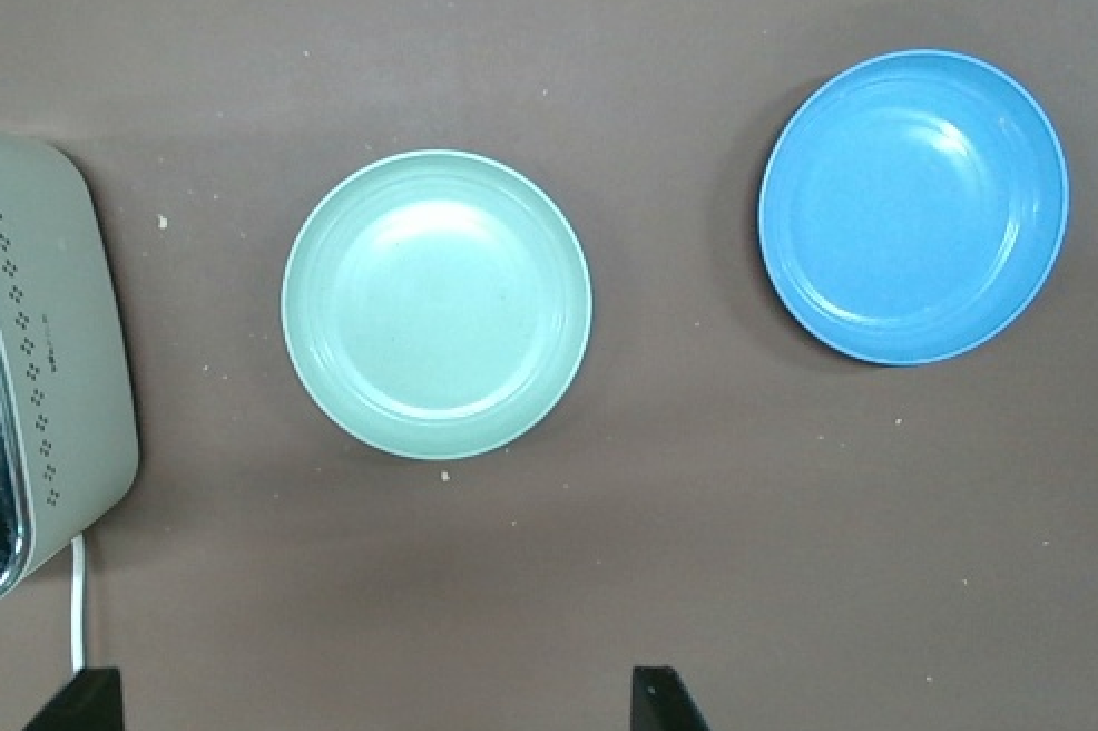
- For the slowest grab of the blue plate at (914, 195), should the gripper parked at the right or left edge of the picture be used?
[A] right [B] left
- B
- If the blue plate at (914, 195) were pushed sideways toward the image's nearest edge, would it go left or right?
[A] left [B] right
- B
